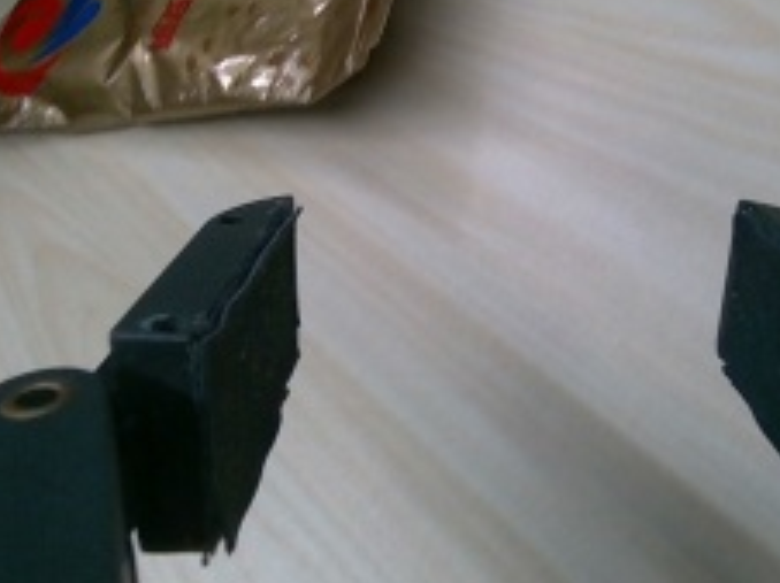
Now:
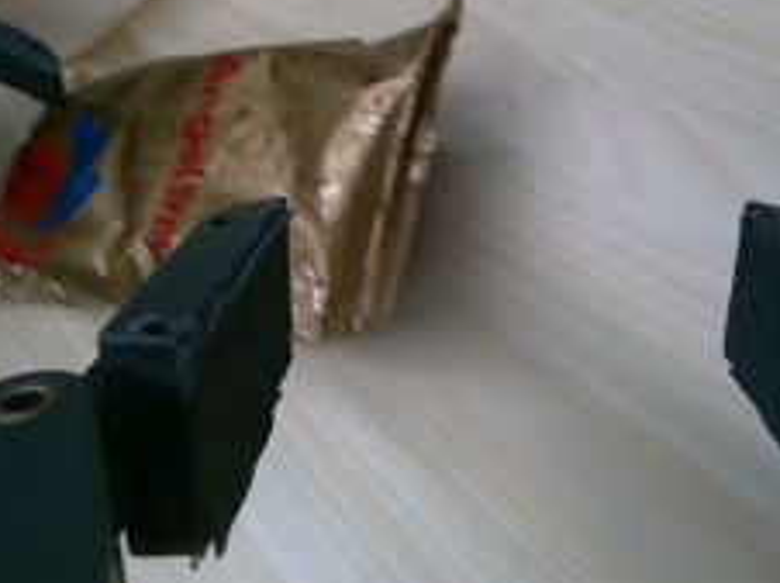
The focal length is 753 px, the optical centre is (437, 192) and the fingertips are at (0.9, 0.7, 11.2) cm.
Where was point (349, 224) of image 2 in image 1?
[339, 4]
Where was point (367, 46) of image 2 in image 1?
out of view
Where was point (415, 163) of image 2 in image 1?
out of view
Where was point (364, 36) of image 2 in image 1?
out of view
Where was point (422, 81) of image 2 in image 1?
out of view
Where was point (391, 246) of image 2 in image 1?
[376, 8]
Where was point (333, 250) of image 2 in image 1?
[324, 27]
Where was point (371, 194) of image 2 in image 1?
out of view
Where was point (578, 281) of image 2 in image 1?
[544, 55]
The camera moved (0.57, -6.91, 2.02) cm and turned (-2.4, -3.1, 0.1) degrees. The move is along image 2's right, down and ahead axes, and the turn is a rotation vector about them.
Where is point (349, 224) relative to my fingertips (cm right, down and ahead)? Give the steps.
Same point in image 1: (339, 4)
Lens distortion: small
With the camera's turn undone = (339, 4) rotated by (2.4, 3.1, -0.1) degrees = (379, -29)
Shift in y = -29 - 224 = -253 px
Pixels from centre = -29 - 192 = -221 px
Depth = (focal length * move down - pixels from centre * move ahead) / shift = (753 * (-6.91) - (-221) * 2.02) / (-253) = (-5203.23 - (-446.42)) / (-253) = -4756.81 / (-253) = 18.8 cm
Right of the camera = (x - centre x) * depth / focal length = (349 - 437) * 18.8 / 753 = -2.2 cm
Down from the camera = (y - centre y) * depth / focal length = (224 - 192) * 18.8 / 753 = 0.8 cm
From the fingertips = (right, down, depth) - fingertips = (-2.2, 0.8, 18.8) - (0.9, 0.7, 11.2) = (-3.1, 0.1, 7.6) cm
Between the fingers? no
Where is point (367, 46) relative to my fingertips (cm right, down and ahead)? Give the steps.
Same point in image 1: out of view, so can't triangulate
Depth ~ 21.5 cm
Right of the camera = (x - centre x) * depth / focal length = (367 - 437) * 21.5 / 753 = -2.0 cm
Down from the camera = (y - centre y) * depth / focal length = (46 - 192) * 21.5 / 753 = -4.2 cm
From the fingertips = (right, down, depth) - fingertips = (-2.0, -4.2, 21.5) - (0.9, 0.7, 11.2) = (-2.9, -4.9, 10.3) cm
Between the fingers? no
